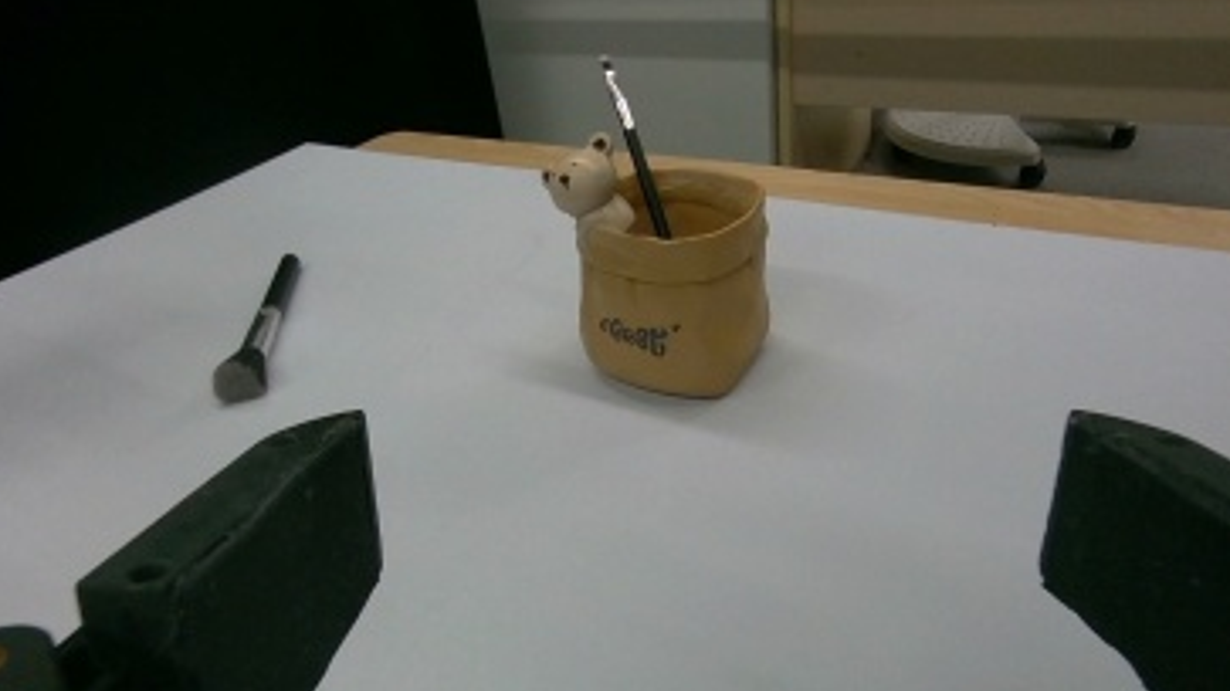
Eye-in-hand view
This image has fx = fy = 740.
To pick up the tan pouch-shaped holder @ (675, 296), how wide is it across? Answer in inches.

Best guess: 2.9 inches.

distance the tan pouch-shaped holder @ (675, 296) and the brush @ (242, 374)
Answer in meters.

That's roughly 0.221 meters.

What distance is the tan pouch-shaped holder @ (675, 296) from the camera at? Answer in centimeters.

Somewhere near 28.5 centimeters.

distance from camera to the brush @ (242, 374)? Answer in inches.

Maybe 14.0 inches.

